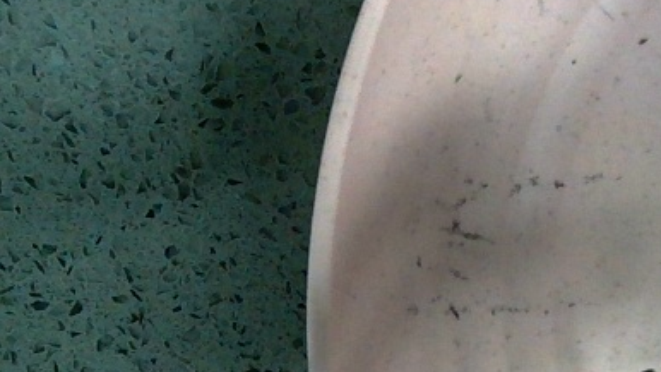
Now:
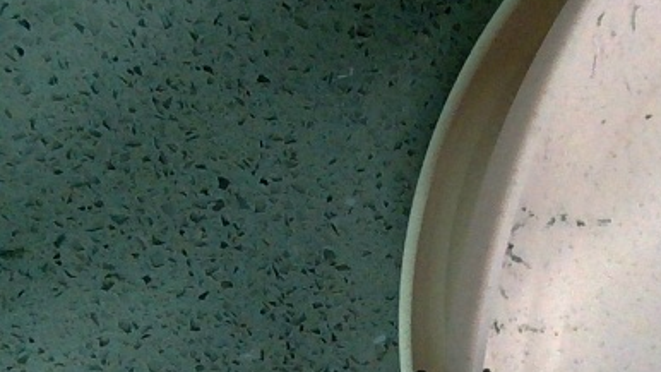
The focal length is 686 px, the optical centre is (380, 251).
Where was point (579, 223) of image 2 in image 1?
moved
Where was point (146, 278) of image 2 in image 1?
out of view
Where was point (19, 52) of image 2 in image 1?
out of view
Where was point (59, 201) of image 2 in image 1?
out of view
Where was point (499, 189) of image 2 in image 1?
moved
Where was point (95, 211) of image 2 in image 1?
out of view
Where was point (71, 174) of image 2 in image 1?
out of view
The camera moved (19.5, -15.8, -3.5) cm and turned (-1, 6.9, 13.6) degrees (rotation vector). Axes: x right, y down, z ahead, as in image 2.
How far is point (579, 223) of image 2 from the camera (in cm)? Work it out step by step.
Match in image 1: it moved, so can't triangulate
Depth: about 12.3 cm
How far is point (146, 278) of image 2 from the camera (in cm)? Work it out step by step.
Match in image 1: out of view, so can't triangulate
Depth: about 15.7 cm
